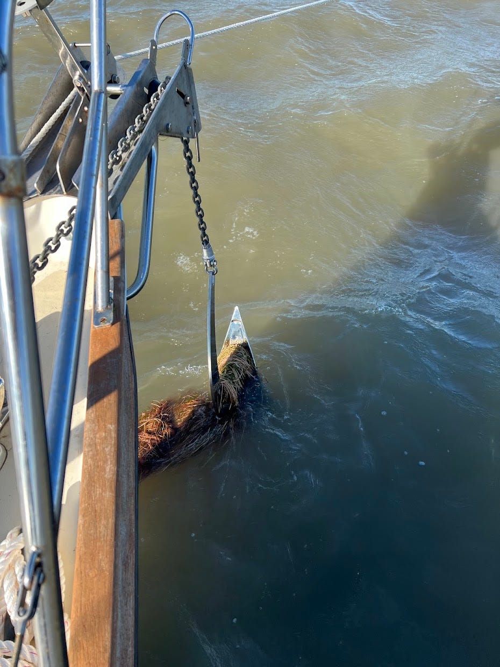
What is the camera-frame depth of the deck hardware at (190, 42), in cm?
286.9
